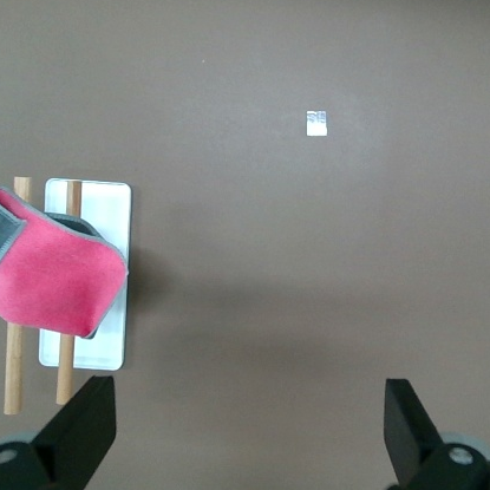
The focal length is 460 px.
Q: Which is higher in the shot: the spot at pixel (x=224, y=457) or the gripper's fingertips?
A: The gripper's fingertips are higher in the shot.
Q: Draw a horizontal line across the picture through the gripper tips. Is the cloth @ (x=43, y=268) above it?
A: Yes.
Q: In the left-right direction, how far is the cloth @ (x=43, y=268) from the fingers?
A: Something like 8.3 in left.
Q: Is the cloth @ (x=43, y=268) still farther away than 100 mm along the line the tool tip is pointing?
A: yes
